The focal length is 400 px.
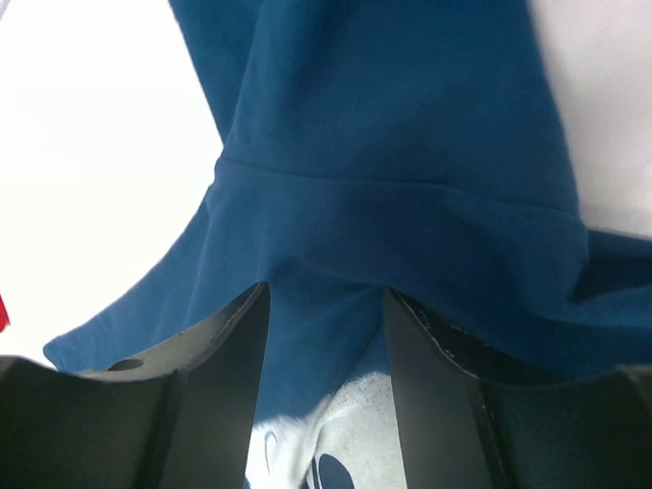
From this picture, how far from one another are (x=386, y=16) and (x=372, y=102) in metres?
0.025

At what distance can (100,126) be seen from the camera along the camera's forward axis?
0.808 ft

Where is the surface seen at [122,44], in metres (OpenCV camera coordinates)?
(-0.110, -0.110, 0.211)

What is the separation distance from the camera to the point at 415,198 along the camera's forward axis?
134 mm

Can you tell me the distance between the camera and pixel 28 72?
289 millimetres

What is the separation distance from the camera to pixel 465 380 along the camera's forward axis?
2.54 inches

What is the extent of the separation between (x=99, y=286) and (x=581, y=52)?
1.066 ft

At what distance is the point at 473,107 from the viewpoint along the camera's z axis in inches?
4.54

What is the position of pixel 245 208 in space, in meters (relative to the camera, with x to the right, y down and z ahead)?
(-0.036, -0.018, 0.174)

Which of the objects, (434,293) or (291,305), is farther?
(291,305)

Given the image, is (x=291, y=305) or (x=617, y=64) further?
(x=291, y=305)

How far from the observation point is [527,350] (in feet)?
0.403

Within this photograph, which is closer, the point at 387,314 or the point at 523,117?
the point at 523,117

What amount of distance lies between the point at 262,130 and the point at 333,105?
0.032m

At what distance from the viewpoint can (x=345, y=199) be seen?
5.75 inches

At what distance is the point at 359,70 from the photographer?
0.436ft

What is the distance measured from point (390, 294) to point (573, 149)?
0.225 feet

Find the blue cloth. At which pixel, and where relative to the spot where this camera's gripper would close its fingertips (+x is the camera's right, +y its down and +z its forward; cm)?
(408,122), offset (2.7, -5.8, -2.3)
